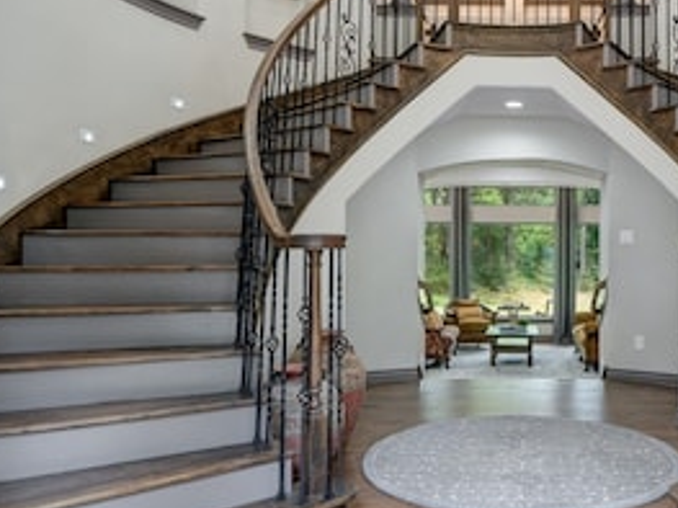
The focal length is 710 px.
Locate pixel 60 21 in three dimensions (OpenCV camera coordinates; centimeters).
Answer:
(-140, -124, 433)

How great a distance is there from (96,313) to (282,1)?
140 inches

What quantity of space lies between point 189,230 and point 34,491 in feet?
5.31

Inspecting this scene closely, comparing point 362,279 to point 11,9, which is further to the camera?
point 362,279

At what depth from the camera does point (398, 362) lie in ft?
21.8

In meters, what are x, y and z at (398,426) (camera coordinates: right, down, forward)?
(0.42, 1.14, 4.75)

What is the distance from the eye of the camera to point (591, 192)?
11.0m

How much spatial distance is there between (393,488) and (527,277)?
8.90m

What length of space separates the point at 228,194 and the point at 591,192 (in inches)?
322

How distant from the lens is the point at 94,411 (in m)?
2.80

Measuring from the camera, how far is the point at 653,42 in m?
5.59

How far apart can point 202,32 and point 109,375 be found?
10.4ft

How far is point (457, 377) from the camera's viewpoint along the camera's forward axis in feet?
23.2

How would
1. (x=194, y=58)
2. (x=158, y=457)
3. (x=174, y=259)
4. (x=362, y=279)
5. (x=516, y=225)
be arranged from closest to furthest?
(x=158, y=457) < (x=174, y=259) < (x=194, y=58) < (x=362, y=279) < (x=516, y=225)

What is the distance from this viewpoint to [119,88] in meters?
4.77

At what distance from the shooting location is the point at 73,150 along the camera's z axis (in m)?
4.44

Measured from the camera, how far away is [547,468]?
3.55 m

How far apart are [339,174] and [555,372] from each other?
4.00 m

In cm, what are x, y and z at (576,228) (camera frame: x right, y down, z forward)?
(377, -41, 1078)

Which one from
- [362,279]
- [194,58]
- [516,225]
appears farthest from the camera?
[516,225]

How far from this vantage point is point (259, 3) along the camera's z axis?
230 inches

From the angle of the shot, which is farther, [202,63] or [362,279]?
[362,279]

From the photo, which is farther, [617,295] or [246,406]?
[617,295]
